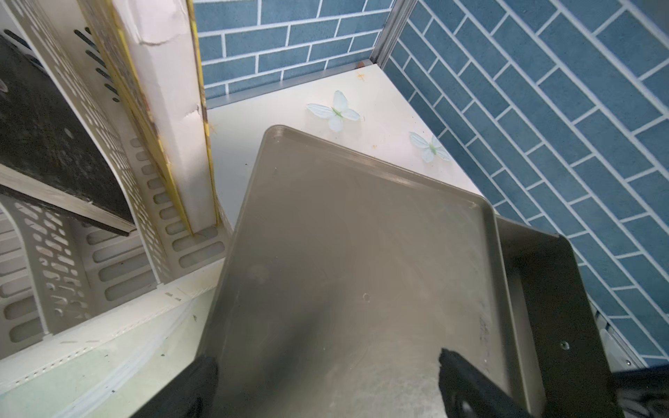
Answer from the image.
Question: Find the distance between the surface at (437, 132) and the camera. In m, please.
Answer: around 0.614 m

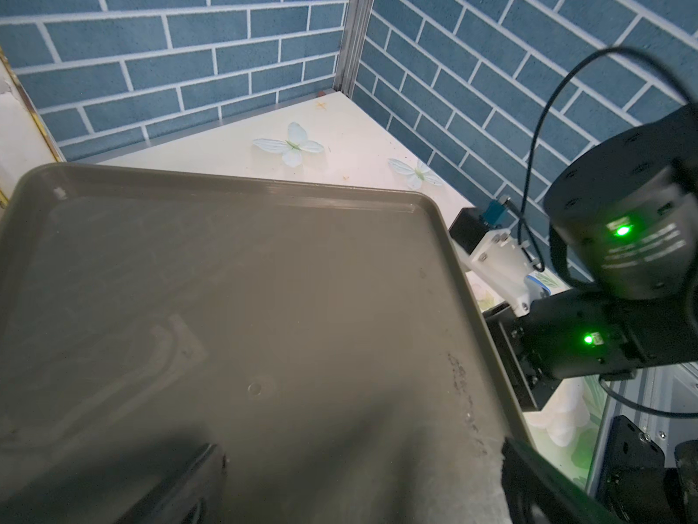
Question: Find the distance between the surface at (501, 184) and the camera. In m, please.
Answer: around 0.562 m

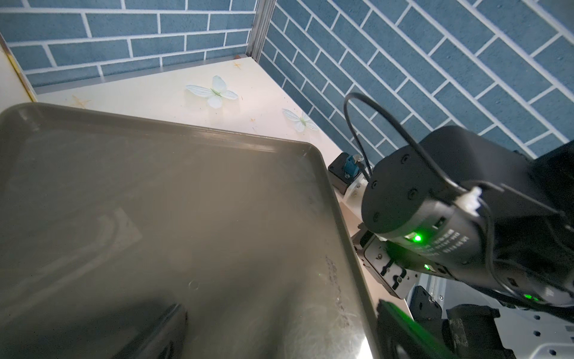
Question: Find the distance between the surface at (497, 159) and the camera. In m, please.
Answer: around 0.098 m

